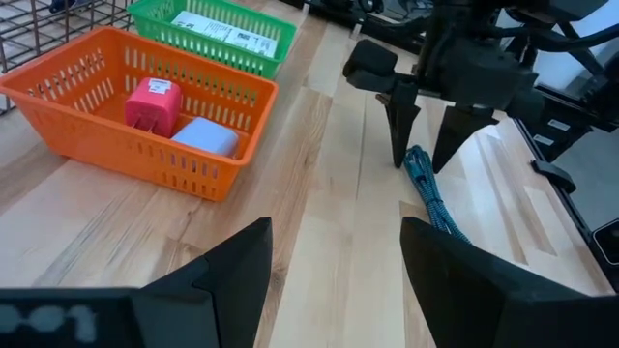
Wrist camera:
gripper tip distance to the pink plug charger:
20.1 centimetres
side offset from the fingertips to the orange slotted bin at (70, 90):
18.9 centimetres left
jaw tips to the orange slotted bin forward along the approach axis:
14.1 centimetres
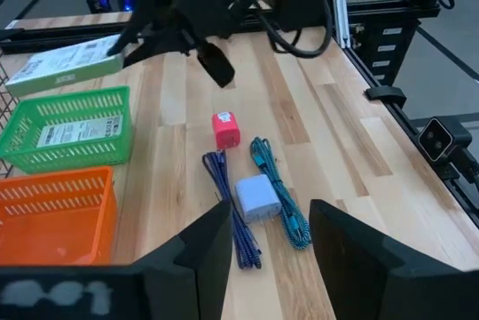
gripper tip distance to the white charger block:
20.9 centimetres
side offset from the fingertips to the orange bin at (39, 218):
25.4 centimetres left
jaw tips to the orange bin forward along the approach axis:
19.3 centimetres
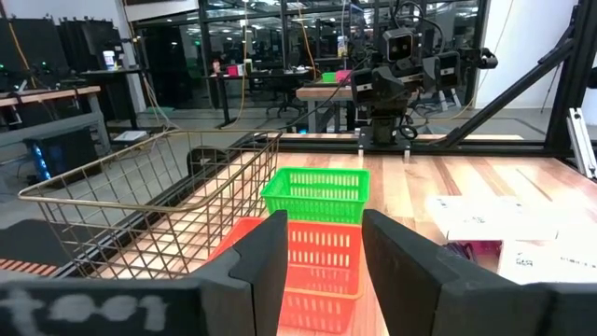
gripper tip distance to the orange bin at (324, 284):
25.2 centimetres
